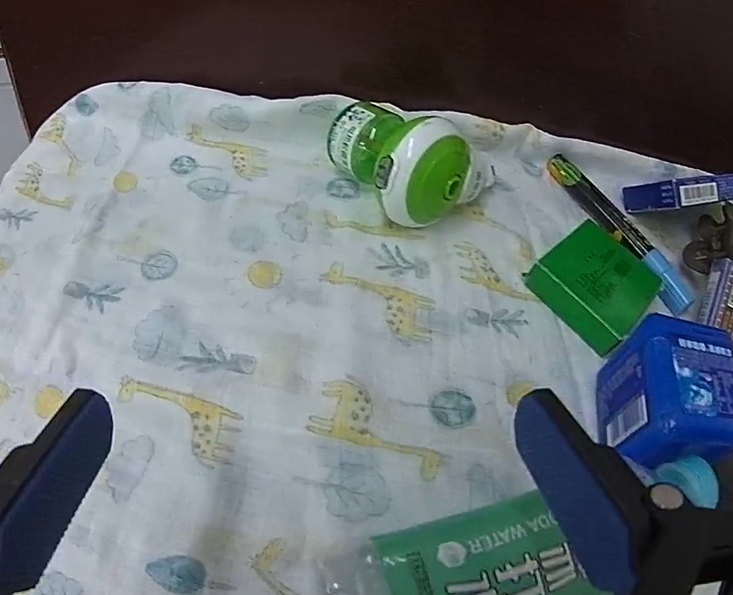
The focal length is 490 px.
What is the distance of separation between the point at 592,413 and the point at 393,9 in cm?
24.4

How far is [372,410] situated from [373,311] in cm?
5.2

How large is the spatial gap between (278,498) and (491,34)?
27.4 centimetres

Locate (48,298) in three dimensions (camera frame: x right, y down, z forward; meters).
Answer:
(-0.165, 0.004, 0.214)

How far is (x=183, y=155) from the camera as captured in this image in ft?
0.959

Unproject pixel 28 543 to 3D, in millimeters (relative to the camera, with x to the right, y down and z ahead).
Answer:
(-58, 46, 62)

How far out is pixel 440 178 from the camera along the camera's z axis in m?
0.235

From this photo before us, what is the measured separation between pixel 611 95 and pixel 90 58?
0.365m

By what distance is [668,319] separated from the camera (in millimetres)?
174

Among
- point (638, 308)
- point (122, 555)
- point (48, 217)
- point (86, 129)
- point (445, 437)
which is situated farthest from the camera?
point (86, 129)

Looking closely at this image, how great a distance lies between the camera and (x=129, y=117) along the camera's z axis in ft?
0.949

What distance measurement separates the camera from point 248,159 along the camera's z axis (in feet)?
0.965

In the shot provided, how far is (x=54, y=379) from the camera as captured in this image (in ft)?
0.615

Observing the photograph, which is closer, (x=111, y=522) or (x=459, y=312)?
(x=111, y=522)

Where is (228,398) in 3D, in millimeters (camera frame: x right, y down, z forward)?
(-58, 44, 196)

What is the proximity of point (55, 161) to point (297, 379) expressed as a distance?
0.772 ft

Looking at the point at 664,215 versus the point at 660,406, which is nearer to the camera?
the point at 660,406

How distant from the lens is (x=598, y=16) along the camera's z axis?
0.781 ft

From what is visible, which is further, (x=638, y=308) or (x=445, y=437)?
(x=638, y=308)

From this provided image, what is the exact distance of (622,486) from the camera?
0.246 feet

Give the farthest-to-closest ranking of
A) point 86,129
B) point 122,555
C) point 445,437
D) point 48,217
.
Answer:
point 86,129, point 48,217, point 445,437, point 122,555

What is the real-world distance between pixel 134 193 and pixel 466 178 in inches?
7.74

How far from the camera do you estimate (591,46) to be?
0.833 ft
